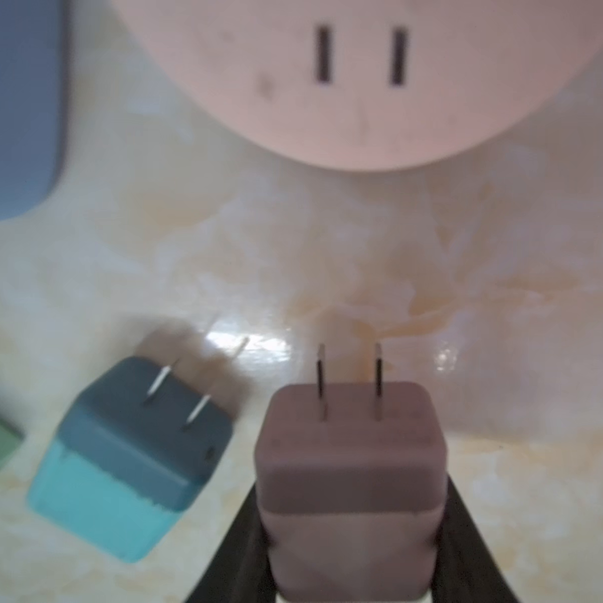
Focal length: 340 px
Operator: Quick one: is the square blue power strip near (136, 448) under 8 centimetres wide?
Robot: yes
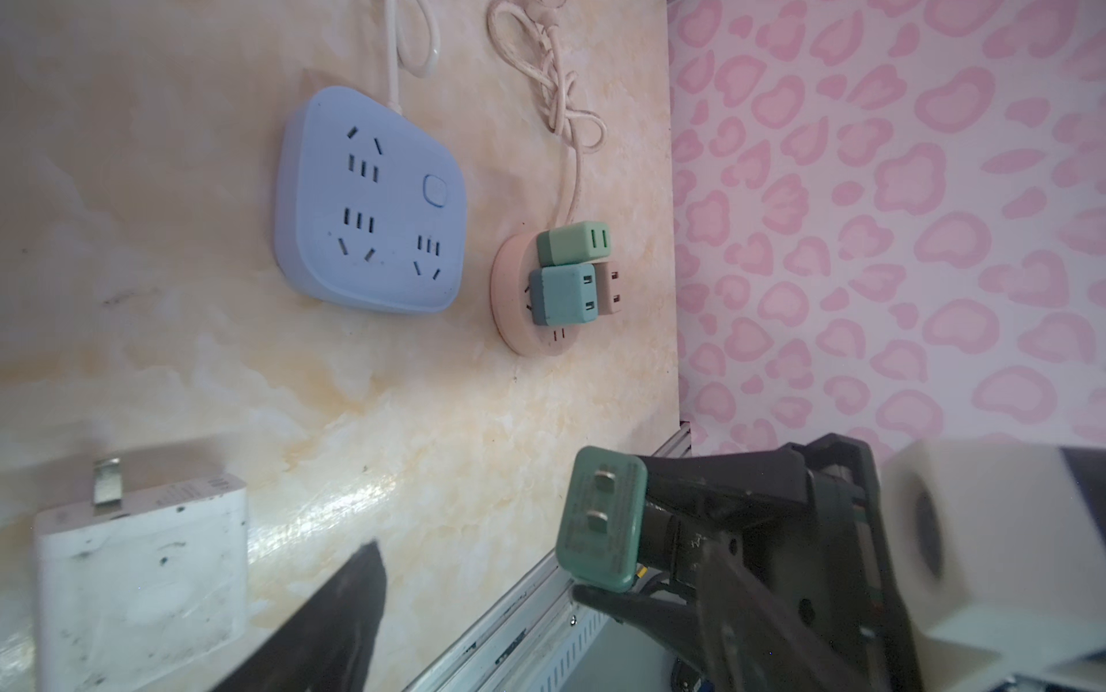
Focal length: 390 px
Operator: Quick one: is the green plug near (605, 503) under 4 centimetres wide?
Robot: yes
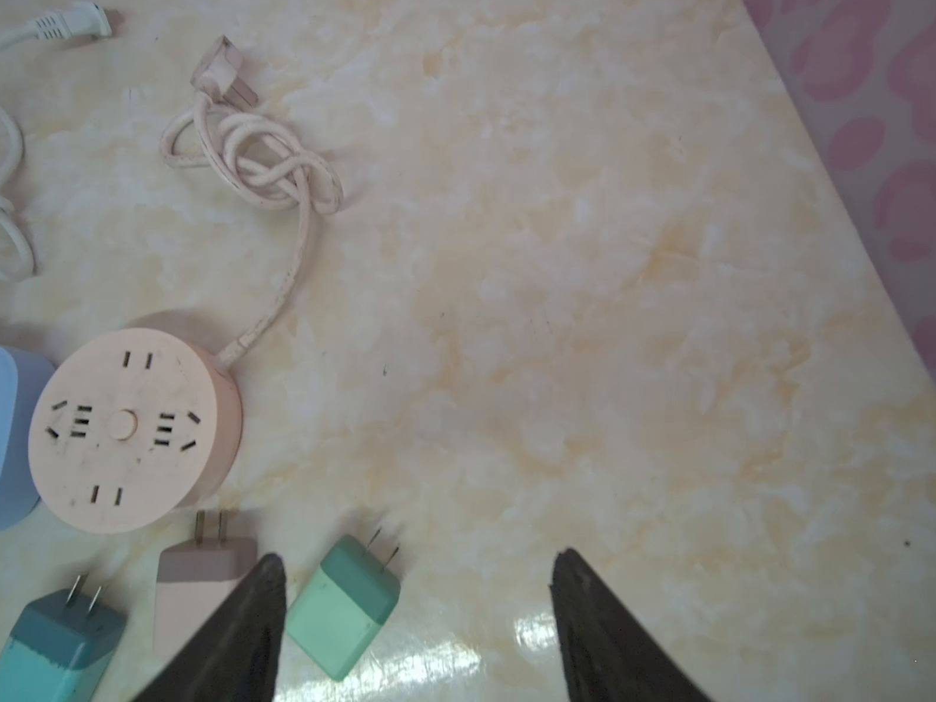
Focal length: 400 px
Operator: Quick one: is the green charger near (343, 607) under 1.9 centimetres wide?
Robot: no
